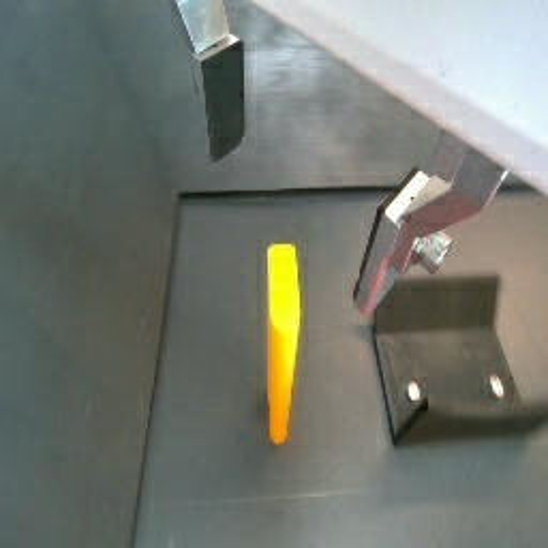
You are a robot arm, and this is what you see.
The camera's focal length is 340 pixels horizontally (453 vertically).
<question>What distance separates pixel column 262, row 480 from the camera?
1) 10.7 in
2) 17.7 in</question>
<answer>1)</answer>
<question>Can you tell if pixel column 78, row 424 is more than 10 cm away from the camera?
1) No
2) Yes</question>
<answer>2)</answer>
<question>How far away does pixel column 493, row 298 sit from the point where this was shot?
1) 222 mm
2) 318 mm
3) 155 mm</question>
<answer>2)</answer>
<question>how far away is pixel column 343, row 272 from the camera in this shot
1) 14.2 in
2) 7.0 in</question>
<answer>1)</answer>
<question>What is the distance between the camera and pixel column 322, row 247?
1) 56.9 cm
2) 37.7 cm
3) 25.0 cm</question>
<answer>2)</answer>
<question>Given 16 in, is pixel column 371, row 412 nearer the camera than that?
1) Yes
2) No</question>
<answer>1)</answer>
